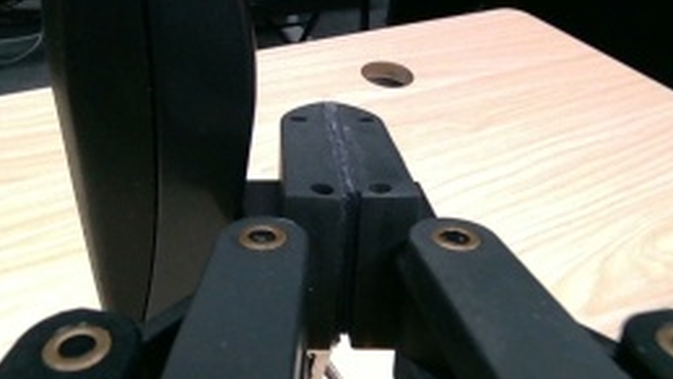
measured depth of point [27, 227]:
13.2 inches
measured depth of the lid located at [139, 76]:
3.2 inches
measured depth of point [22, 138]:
15.7 inches
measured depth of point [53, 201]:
14.0 inches
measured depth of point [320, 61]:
21.2 inches
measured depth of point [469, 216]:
15.5 inches
